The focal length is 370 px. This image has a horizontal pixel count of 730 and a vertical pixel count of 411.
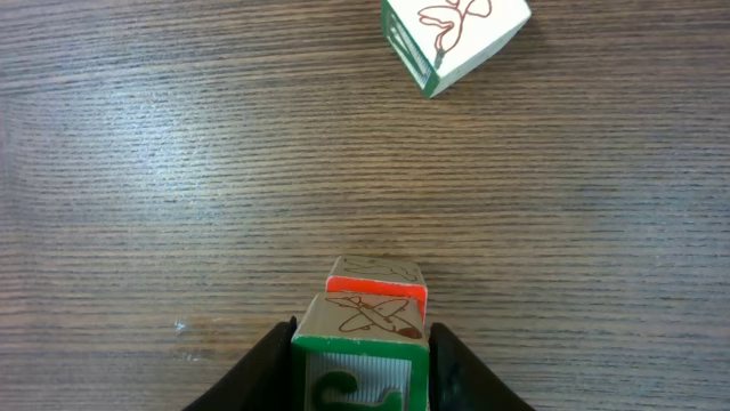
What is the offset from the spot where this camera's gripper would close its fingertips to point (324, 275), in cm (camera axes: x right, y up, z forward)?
(-1.4, 0.8, 4.6)

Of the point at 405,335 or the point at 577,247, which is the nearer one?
the point at 405,335

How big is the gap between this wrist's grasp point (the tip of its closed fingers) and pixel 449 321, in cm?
5.6

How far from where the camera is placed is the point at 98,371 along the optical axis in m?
0.150

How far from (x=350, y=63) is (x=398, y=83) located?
0.019 metres

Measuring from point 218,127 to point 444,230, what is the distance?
9.3 cm

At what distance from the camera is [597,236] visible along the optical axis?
0.437 feet

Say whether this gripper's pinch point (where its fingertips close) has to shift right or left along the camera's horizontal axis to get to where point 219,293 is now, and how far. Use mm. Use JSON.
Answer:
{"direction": "left", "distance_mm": 55}

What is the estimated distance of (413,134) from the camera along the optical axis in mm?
135

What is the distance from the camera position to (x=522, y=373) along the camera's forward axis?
139mm

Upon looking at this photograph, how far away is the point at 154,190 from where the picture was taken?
0.143 meters

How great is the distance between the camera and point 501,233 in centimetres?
13.5

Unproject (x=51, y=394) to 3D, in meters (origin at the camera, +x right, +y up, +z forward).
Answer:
(-0.129, -0.079, 0.153)

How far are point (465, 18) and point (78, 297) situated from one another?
0.175 metres

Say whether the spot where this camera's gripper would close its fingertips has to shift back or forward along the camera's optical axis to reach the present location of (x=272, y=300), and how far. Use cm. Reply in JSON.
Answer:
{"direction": "forward", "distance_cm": 4.8}

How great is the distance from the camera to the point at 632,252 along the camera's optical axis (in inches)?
5.23

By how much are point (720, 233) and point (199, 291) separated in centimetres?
19.3

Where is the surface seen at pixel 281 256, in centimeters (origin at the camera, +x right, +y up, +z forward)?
(-3.1, -2.0, 14.2)

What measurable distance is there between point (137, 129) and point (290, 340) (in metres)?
0.108

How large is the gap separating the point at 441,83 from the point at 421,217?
0.048m

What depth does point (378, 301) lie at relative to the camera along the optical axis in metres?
0.097

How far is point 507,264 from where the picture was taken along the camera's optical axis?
13.6 cm

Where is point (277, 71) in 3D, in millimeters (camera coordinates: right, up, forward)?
(-31, 49, 136)
